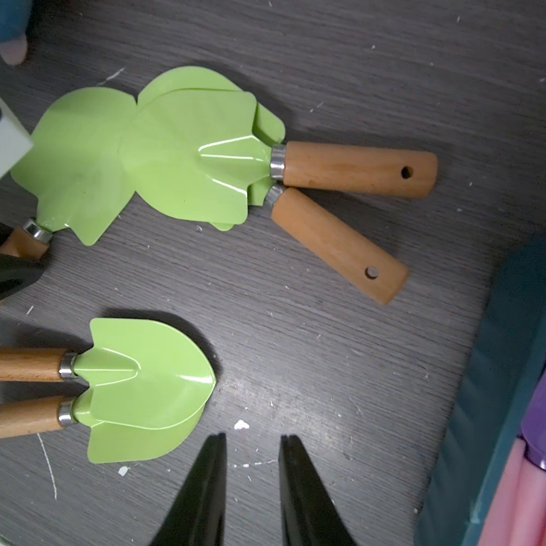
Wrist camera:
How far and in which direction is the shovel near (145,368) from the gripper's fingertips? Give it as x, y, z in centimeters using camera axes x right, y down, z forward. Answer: (-8.2, 1.2, 12.5)
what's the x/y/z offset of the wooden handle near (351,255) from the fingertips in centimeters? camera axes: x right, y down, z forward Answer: (4.7, -6.0, 6.3)
